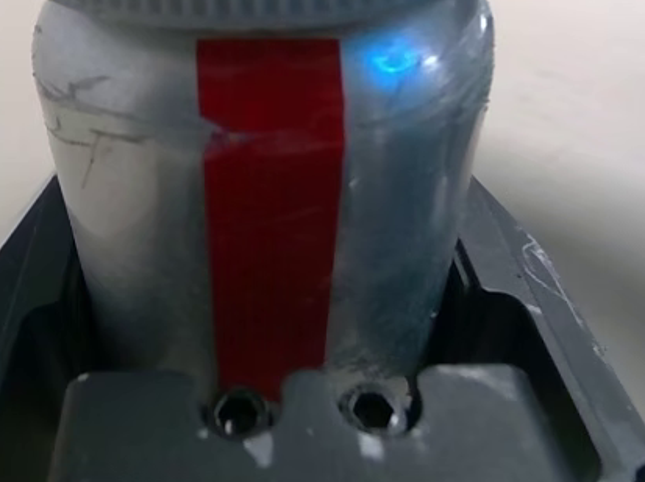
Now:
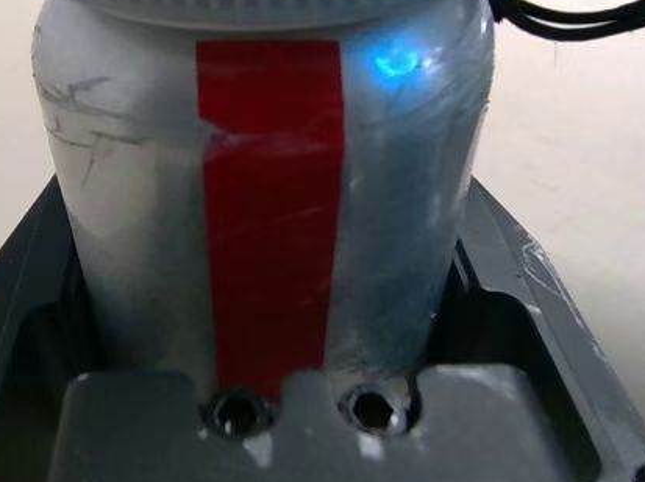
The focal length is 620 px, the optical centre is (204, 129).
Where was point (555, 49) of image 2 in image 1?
out of view
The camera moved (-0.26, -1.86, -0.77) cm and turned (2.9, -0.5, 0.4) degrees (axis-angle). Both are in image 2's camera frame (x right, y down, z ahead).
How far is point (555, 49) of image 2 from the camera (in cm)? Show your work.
In image 1: out of view, so can't triangulate
Depth by eye ≈ 36.9 cm
